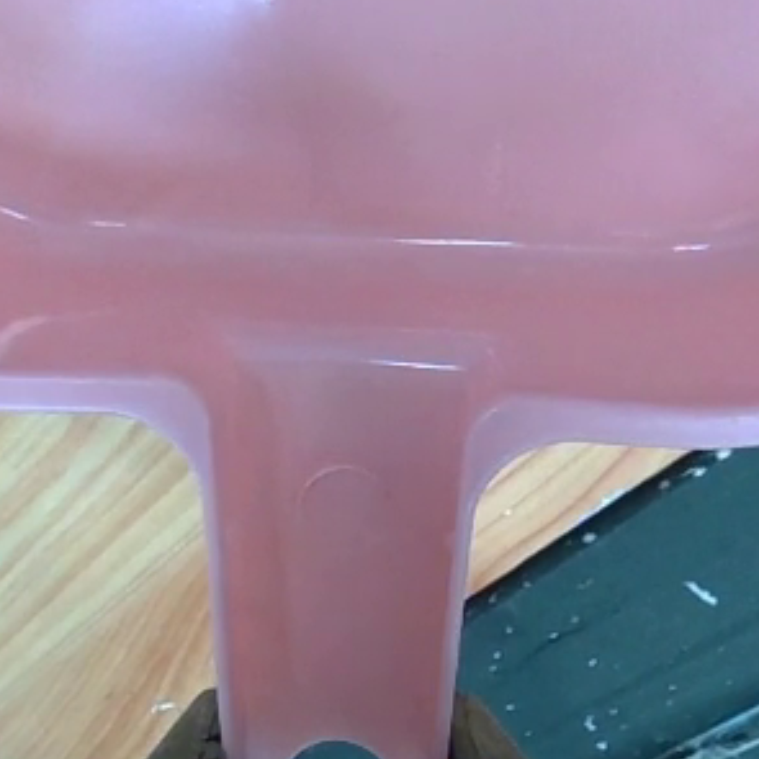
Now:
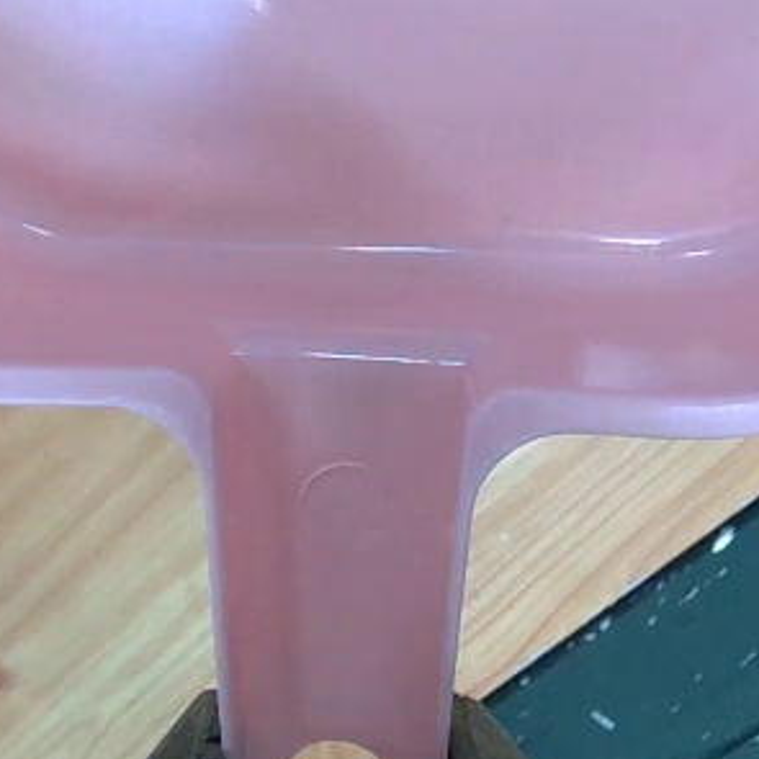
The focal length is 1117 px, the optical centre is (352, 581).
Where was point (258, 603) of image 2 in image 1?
moved
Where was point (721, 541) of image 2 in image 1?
out of view
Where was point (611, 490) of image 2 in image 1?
out of view
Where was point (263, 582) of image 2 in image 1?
moved
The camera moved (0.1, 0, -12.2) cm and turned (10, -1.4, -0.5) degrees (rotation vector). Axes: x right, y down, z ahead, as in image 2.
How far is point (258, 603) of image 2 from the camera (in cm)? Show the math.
In image 1: it moved, so can't triangulate
Depth ≈ 11.5 cm
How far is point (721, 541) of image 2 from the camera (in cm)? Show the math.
In image 1: out of view, so can't triangulate
Depth ≈ 31.2 cm
